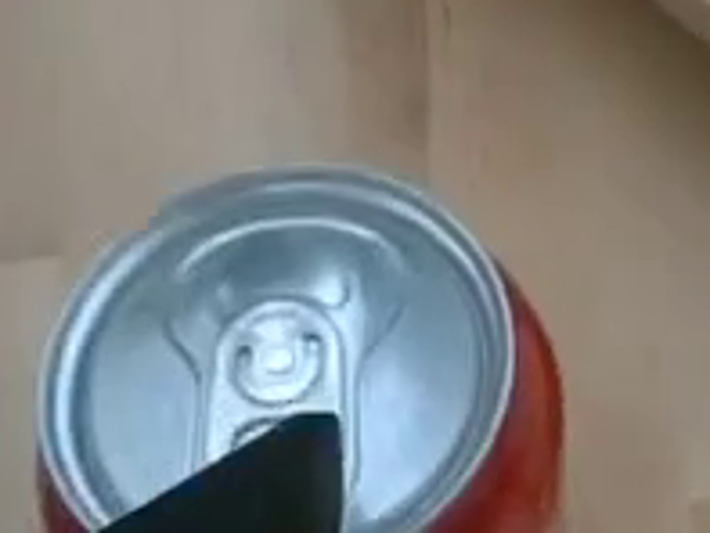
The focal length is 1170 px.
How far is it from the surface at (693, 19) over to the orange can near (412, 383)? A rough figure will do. about 167 millimeters
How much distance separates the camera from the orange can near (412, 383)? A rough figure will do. about 132 millimeters
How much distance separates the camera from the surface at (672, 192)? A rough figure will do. about 283 millimeters
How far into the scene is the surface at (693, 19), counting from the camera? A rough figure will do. about 265 millimeters
